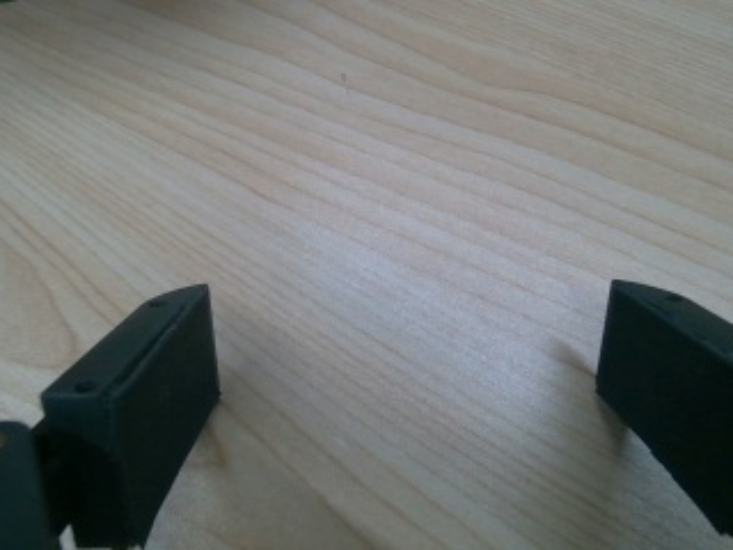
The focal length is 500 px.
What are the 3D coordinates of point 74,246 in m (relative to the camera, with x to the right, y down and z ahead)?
(-0.070, -0.007, 0.118)

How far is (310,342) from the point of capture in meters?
0.106

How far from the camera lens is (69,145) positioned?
134 millimetres

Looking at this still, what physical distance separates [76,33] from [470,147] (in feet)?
0.425

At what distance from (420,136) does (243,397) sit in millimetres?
82

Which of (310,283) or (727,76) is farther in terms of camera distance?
(727,76)

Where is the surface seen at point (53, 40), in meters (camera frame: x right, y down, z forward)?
(-0.098, -0.074, 0.155)

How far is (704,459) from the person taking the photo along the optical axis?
6.7 cm

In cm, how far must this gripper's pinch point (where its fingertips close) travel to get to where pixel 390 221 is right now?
2.4

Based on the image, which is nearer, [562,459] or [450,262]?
[562,459]

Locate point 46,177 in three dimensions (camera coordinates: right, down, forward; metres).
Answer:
(-0.083, -0.025, 0.128)

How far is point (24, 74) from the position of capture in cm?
14.7

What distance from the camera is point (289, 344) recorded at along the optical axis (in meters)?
0.106

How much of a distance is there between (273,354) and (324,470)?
0.026m

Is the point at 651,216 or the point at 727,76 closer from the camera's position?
the point at 651,216

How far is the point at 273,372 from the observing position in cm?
10.3

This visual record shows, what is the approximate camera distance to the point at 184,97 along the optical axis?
0.468ft

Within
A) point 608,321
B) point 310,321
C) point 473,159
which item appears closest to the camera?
point 608,321

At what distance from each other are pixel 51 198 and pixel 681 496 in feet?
0.507

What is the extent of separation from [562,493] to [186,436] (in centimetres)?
6.8

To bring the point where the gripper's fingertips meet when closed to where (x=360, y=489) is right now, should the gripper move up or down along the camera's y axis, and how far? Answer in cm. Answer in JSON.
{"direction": "down", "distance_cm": 3.1}

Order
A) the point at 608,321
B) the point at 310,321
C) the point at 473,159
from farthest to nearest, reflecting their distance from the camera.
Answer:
the point at 473,159 > the point at 310,321 > the point at 608,321

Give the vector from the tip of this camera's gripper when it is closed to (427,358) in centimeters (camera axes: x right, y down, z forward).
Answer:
(0.4, 0.9, -0.8)

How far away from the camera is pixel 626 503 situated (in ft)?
0.298

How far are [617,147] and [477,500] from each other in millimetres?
99

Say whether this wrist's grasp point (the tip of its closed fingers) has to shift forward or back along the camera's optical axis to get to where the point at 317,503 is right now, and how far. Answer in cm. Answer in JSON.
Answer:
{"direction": "back", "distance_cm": 2.2}

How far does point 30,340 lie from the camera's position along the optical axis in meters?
0.106
